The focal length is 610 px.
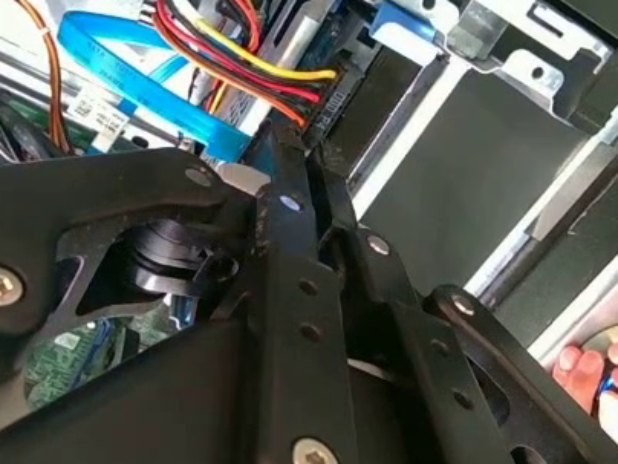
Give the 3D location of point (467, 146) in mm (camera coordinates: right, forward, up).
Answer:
(62, 245, 34)

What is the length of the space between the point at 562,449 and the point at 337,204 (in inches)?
2.48

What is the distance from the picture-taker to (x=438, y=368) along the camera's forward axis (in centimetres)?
9.0

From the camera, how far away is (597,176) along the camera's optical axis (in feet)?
0.547

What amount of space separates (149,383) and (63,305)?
28 mm

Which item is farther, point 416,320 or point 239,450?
point 416,320

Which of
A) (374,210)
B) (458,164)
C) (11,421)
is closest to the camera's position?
(11,421)

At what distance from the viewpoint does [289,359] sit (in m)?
0.076

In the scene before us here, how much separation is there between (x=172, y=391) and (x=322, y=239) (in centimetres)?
6.3

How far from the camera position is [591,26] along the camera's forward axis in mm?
147

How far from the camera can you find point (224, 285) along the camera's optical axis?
0.370ft

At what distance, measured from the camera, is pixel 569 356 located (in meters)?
0.433

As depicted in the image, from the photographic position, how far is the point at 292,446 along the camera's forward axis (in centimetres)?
6.5

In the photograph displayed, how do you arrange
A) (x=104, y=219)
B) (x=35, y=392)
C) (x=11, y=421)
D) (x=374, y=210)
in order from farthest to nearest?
(x=35, y=392) > (x=374, y=210) > (x=104, y=219) > (x=11, y=421)

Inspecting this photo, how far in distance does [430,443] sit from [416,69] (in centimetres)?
11.1

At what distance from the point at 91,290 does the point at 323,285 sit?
1.59 inches

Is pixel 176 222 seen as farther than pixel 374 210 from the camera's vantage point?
No

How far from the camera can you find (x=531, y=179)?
0.185 metres

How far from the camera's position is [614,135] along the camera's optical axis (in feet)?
0.535

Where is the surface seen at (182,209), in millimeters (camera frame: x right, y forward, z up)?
(-22, 104, 4)

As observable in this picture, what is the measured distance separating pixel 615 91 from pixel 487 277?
0.199ft

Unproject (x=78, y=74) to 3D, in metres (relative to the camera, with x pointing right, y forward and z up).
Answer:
(-0.118, 0.299, 0.081)

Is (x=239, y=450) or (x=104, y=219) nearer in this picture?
(x=239, y=450)
